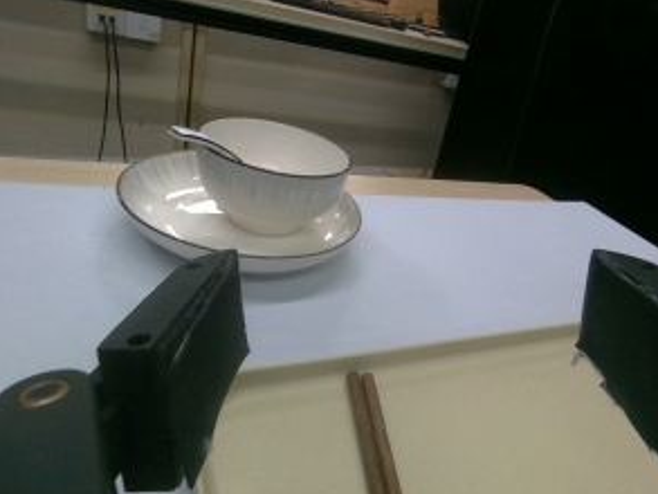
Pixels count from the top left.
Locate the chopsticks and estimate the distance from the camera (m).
(371,441), 0.23 m
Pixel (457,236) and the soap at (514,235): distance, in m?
I don't see any soap in this image.
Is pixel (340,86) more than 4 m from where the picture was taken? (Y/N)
N
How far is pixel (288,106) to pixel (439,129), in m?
approximately 0.67 m
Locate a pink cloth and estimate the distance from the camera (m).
I can't find the pink cloth in this picture.
